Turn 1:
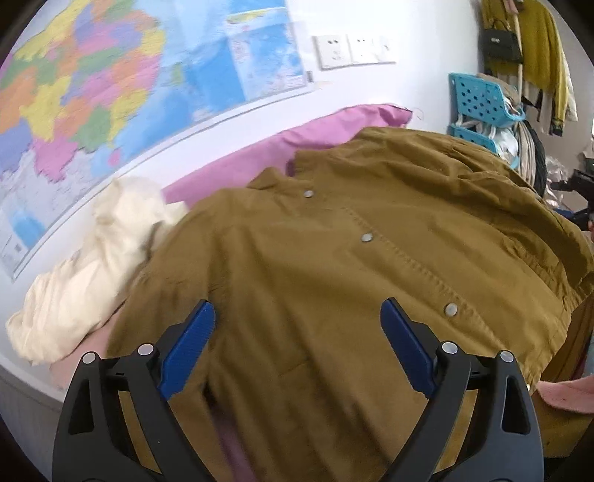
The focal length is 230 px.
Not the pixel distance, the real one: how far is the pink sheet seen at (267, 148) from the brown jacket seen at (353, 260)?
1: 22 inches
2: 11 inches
2
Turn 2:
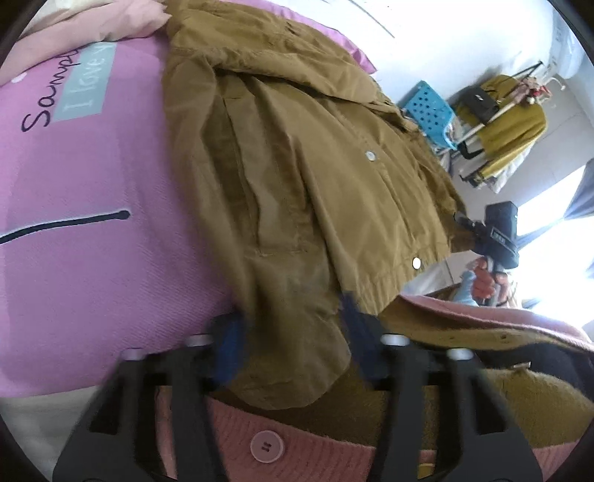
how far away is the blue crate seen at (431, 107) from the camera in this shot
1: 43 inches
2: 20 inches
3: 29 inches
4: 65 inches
3
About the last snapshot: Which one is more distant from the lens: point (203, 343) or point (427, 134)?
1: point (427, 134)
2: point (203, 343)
1
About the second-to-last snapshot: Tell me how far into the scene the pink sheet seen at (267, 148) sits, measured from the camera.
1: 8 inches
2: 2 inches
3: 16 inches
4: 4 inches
3
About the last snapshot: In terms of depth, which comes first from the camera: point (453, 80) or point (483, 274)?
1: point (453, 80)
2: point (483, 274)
2
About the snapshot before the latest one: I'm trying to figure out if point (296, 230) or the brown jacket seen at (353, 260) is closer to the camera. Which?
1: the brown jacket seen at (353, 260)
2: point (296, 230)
1
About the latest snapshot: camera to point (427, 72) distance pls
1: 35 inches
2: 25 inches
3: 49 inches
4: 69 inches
2
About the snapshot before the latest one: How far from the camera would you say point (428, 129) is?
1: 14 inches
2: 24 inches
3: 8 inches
2
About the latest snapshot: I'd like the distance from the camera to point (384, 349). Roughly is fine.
3 inches
